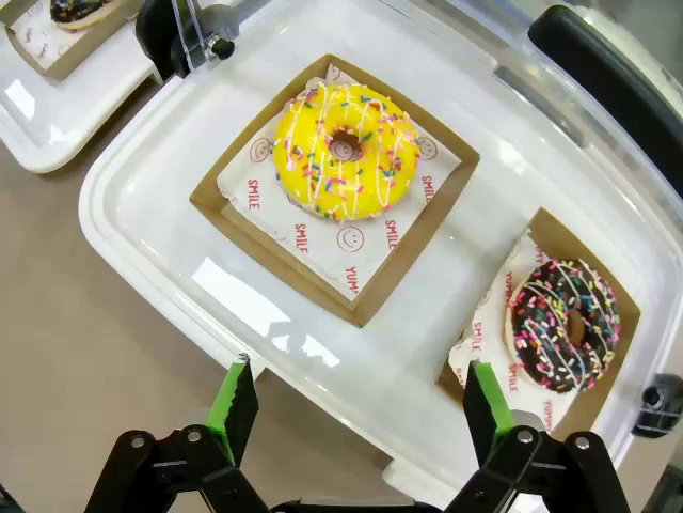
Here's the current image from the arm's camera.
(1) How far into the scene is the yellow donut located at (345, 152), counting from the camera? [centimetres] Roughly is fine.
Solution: 24 cm.
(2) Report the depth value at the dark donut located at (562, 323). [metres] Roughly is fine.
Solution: 0.23 m.
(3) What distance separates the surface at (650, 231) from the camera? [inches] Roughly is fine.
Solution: 11 in.
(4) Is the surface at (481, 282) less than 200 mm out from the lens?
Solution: No.
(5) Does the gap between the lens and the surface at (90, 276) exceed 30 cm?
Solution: No.
